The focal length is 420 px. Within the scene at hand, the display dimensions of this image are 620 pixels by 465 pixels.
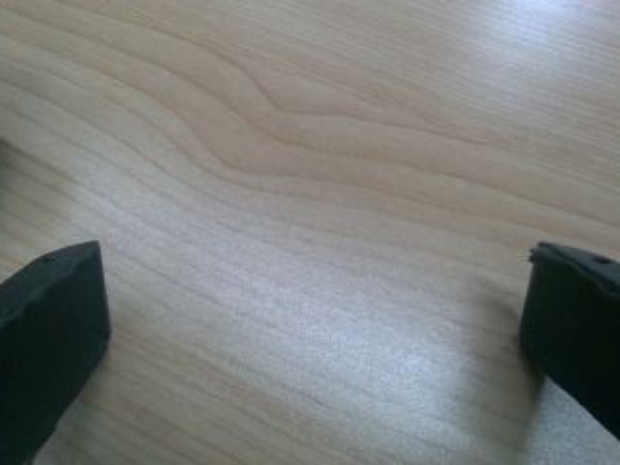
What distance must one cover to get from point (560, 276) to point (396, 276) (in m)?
0.038

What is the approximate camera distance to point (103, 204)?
11.0 cm

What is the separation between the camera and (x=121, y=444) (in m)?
0.086

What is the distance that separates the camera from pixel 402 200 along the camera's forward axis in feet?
0.384

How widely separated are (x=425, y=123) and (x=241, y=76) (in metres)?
0.059

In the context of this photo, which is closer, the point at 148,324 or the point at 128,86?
the point at 148,324

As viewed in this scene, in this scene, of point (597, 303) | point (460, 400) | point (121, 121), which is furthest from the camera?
point (121, 121)

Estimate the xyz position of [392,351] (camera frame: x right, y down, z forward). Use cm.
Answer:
(1.9, 2.8, 9.9)

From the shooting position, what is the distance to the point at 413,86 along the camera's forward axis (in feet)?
0.443

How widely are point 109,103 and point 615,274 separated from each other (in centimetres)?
13.2

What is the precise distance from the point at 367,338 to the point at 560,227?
0.201 ft

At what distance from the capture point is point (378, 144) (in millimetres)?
125

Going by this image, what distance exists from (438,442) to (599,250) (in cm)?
6.7

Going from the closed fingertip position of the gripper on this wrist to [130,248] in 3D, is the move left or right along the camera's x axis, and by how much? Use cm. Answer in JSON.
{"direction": "left", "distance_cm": 4.6}

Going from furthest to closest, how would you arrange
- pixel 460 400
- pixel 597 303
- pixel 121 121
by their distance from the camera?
1. pixel 121 121
2. pixel 460 400
3. pixel 597 303

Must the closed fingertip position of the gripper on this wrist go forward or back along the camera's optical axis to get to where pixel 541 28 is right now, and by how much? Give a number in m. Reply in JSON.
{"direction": "forward", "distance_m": 0.036}

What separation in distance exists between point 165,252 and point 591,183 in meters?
0.118

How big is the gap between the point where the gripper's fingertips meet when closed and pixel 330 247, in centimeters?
0.7

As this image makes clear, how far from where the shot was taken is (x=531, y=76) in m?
0.139

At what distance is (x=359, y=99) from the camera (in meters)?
0.131

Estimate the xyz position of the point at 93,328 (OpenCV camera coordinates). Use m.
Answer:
(-0.040, 0.018, 0.076)

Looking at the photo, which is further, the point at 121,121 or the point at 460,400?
the point at 121,121

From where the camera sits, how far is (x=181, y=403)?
91mm

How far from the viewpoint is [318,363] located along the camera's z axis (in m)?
0.097

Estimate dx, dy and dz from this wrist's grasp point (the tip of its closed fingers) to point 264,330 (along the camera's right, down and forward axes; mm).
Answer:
(-11, 17, -14)

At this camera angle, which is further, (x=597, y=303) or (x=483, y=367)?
(x=483, y=367)

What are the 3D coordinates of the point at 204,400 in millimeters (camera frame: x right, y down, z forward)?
(-23, 37, 91)
